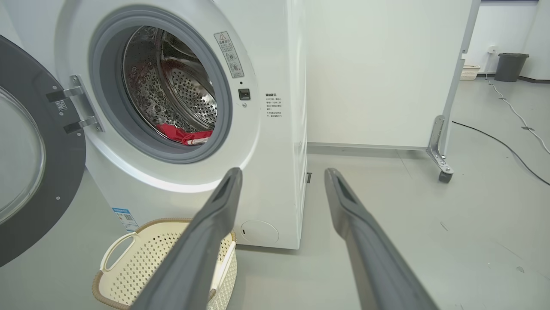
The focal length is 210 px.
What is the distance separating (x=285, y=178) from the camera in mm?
453

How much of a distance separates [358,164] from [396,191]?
214 millimetres

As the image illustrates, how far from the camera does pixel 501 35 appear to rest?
2061 mm

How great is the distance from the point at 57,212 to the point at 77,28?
370 mm

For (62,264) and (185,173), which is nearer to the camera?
(185,173)

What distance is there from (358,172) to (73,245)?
107.9cm

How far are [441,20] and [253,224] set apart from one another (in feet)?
2.859

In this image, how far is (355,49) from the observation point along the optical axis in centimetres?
77.7

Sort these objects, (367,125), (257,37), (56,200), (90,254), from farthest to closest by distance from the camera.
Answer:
(367,125), (90,254), (56,200), (257,37)

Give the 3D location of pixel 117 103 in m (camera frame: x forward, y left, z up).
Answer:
(0.484, 0.360, 0.111)

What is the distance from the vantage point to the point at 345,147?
3.638ft

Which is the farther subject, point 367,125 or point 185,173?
point 367,125

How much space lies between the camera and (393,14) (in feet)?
2.273

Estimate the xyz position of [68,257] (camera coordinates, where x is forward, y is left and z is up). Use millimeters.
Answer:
(625, 634, -328)

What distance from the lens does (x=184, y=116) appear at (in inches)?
31.94

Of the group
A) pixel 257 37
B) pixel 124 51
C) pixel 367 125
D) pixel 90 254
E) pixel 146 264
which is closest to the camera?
pixel 257 37

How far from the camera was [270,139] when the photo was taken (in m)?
0.414

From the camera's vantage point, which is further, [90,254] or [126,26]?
[90,254]

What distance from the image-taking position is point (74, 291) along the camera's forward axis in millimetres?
531

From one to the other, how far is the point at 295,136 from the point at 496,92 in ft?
7.355

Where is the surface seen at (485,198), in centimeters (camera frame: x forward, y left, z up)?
(72.4, -75.9, -16.7)

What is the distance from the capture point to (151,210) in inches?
23.16

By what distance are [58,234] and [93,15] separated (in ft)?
2.524
